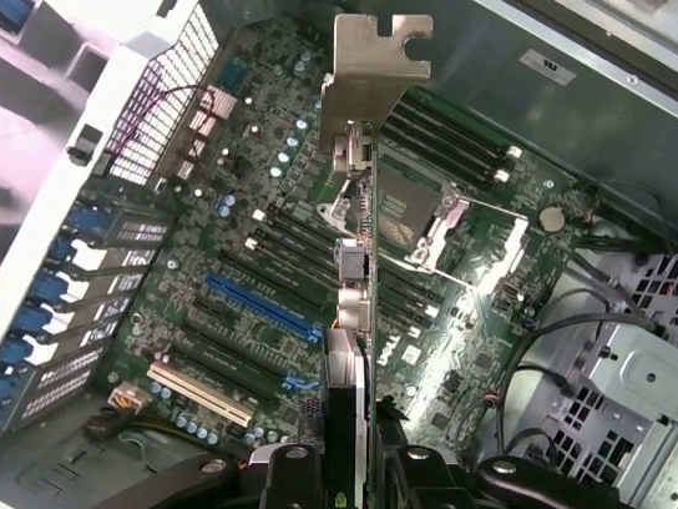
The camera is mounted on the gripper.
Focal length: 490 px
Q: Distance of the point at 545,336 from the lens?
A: 40.4cm.
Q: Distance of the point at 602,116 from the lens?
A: 28.9cm.
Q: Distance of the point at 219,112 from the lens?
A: 34.6cm.
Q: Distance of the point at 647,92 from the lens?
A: 24.1cm.
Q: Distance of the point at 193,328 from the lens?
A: 37.6cm.
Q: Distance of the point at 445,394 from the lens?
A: 38.6cm.
